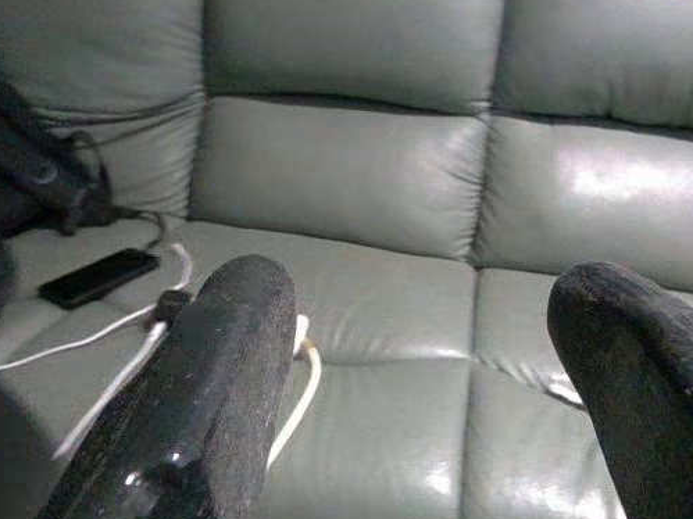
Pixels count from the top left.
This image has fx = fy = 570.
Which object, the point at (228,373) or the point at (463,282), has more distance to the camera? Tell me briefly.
I'd go with the point at (463,282).
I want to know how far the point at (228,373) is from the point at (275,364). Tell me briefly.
About 2.4 cm.
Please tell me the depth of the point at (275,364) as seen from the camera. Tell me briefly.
9.1 cm from the camera.
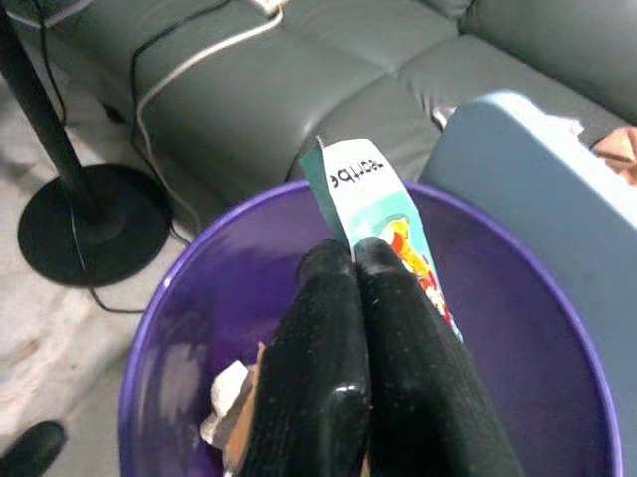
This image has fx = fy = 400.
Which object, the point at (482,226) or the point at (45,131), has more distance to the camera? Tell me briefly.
I'd go with the point at (45,131).
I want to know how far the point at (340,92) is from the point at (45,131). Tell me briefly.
About 44.5 cm.
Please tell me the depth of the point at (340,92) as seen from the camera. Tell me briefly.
56.8 cm from the camera.
